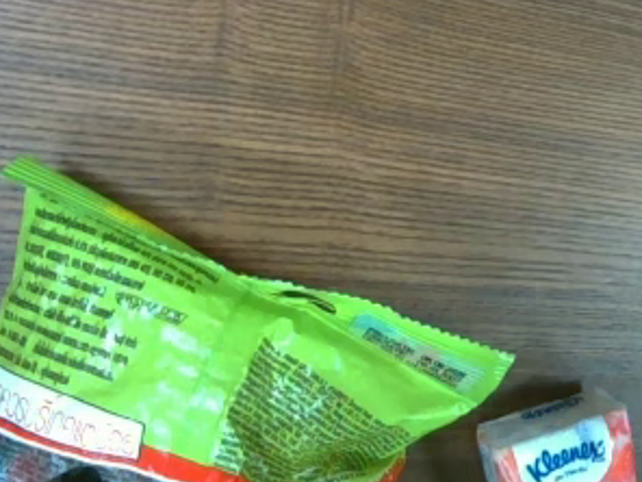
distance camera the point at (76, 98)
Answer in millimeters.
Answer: About 223 millimeters
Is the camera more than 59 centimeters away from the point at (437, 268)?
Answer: No
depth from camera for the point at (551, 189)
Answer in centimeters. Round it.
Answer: About 25 centimeters
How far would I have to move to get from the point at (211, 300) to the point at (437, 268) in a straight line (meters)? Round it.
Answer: About 0.08 meters
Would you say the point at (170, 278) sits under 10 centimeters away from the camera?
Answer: No
